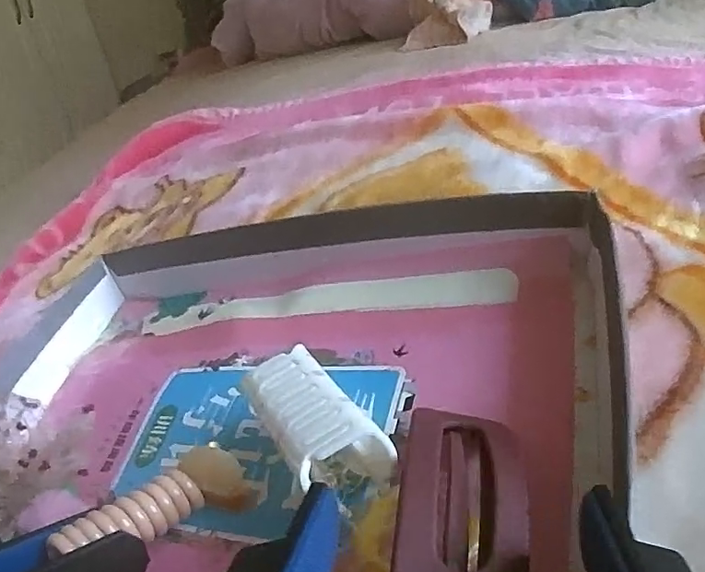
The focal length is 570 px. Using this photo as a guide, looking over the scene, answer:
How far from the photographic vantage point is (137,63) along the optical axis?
253.0 cm

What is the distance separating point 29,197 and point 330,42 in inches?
28.04

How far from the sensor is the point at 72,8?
2381 millimetres

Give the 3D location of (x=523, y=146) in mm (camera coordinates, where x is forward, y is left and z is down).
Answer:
(388, -120, -103)

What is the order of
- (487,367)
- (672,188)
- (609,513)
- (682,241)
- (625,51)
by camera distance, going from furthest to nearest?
(625,51)
(672,188)
(682,241)
(487,367)
(609,513)

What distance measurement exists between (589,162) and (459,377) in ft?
0.688

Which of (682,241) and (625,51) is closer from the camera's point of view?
(682,241)

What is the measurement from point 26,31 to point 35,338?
2.643 metres

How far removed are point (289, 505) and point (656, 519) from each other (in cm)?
12.1

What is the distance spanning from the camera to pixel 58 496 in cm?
18.1

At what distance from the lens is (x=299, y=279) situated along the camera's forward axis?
0.993 feet

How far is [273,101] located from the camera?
869mm

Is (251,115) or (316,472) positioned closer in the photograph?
(316,472)

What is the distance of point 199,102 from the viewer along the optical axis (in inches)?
44.88

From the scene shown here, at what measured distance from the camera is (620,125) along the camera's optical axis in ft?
1.249

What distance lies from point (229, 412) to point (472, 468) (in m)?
0.123

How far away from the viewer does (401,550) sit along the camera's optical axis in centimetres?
11.7

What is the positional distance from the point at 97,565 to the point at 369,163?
1.160ft

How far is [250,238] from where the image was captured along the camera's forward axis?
12.18 inches

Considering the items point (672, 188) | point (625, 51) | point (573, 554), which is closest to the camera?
point (573, 554)

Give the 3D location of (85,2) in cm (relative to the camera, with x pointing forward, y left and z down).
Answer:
(242.3, 143.0, -147.4)

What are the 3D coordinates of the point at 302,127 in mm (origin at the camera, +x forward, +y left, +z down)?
(523, 50, -150)

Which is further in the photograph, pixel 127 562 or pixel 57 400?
pixel 57 400
